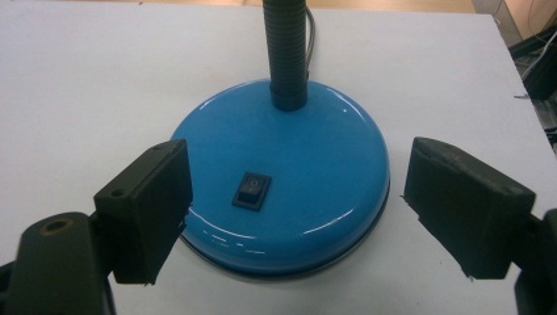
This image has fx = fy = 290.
1. Please work out how wide the black rocker switch near column 254, row 184 is.
14 mm
